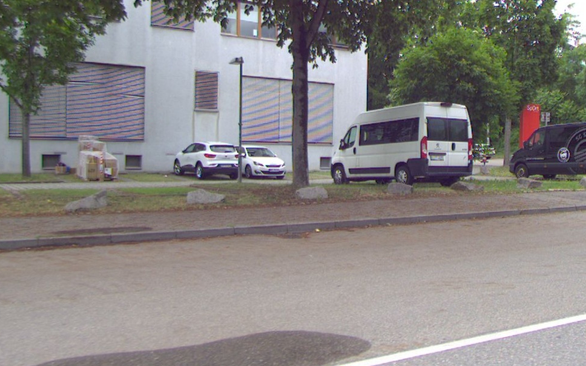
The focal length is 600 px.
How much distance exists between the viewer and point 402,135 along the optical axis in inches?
691

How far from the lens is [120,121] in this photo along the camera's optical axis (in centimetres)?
2872

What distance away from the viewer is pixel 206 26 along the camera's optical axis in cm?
3034

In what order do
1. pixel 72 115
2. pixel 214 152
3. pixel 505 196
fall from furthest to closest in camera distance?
pixel 72 115, pixel 214 152, pixel 505 196

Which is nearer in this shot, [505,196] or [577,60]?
[505,196]

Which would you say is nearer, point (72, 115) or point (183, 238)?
point (183, 238)

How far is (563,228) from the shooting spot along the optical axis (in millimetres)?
10418

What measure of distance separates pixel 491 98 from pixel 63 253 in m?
15.9

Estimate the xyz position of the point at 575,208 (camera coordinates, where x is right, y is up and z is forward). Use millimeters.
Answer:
(6553, -569, 13457)

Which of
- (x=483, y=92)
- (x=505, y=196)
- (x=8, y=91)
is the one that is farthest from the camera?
(x=8, y=91)

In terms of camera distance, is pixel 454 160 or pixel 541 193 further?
pixel 454 160

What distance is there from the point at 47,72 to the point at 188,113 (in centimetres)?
826

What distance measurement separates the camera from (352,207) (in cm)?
1211

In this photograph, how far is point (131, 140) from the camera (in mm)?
28971

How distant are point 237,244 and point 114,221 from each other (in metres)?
2.52

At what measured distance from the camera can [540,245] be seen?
874 cm

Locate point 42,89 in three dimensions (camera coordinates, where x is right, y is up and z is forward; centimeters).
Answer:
(-1103, 398, 2702)

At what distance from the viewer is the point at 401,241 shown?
901 centimetres

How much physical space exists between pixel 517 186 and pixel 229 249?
447 inches

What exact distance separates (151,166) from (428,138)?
617 inches

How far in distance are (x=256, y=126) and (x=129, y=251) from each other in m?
24.5

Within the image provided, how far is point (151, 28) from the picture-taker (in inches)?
1144

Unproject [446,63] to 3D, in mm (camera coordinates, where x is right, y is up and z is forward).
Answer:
(5487, 4120, 20817)
